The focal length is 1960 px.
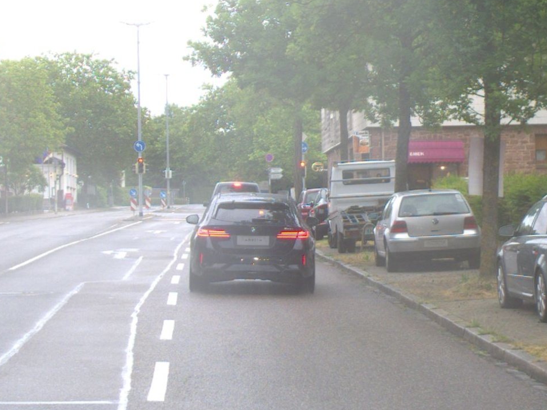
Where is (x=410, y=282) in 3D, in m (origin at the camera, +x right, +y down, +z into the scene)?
(2.11, 1.19, 30.27)

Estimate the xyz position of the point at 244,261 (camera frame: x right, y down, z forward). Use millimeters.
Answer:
(-413, 808, 28368)

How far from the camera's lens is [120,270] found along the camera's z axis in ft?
94.0

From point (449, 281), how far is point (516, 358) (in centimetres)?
1188

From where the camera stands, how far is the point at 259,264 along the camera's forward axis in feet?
93.8

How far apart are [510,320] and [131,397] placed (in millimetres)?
8568

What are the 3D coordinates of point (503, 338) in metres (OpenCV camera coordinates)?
(2.34, 1.35, 19.93)

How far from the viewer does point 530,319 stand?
72.7 feet

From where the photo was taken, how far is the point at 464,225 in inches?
1361

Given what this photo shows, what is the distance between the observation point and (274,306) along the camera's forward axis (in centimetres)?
2536

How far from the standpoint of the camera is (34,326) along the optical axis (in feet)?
70.3

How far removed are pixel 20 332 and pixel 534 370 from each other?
589 centimetres

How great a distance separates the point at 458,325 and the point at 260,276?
643 centimetres

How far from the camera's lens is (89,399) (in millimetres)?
14562

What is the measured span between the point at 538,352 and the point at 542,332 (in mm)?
2312

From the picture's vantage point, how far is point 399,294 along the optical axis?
93.9 feet

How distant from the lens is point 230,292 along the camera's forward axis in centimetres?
2876

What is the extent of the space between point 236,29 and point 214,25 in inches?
29.4
